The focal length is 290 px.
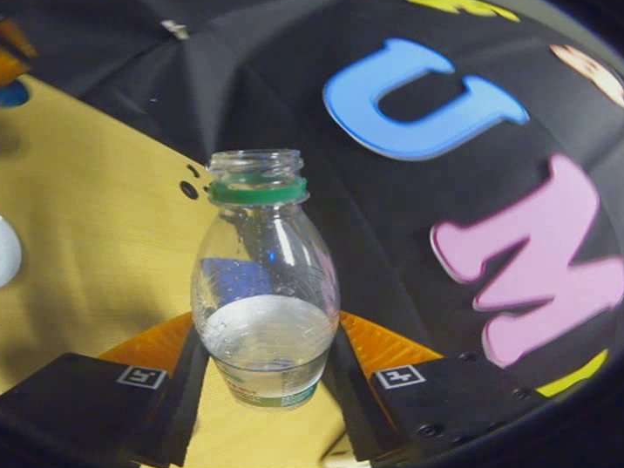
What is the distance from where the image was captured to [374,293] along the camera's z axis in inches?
18.74

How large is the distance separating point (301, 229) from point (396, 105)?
44.6 centimetres

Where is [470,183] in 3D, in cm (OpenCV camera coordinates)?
(27.9, -9.1, 42.0)

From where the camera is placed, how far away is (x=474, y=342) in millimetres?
395

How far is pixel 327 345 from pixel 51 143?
34.3 centimetres

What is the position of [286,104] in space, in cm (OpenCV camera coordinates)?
(-3.9, -26.4, 44.7)

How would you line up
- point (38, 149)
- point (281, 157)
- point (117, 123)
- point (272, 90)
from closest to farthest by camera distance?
point (281, 157)
point (38, 149)
point (117, 123)
point (272, 90)

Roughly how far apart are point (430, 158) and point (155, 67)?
607 mm

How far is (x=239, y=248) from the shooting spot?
0.090 metres

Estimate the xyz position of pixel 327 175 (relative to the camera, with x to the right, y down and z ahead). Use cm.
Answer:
(3.0, -12.2, 50.4)

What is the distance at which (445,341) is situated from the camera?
41.6 centimetres

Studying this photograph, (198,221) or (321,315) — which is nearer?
(321,315)

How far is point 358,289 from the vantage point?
487mm

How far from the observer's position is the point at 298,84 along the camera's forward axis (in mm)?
423

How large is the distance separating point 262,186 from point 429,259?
1.399 ft

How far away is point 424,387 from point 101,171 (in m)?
0.369

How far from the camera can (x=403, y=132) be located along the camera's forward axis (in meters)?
0.442

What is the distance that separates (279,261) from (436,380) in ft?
0.236

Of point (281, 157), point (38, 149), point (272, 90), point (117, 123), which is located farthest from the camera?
point (272, 90)

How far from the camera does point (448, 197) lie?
0.435 meters

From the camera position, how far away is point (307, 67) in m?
0.407

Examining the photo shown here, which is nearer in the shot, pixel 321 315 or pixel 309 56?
pixel 321 315

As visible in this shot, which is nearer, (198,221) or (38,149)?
(38,149)
